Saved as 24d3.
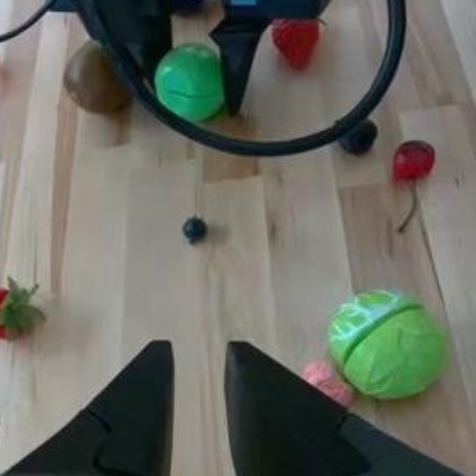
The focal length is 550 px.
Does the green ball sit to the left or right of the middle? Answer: Right.
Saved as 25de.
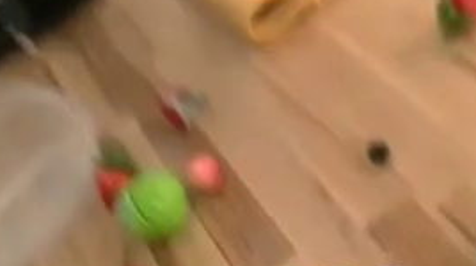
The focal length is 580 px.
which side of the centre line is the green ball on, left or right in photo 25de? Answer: Left.
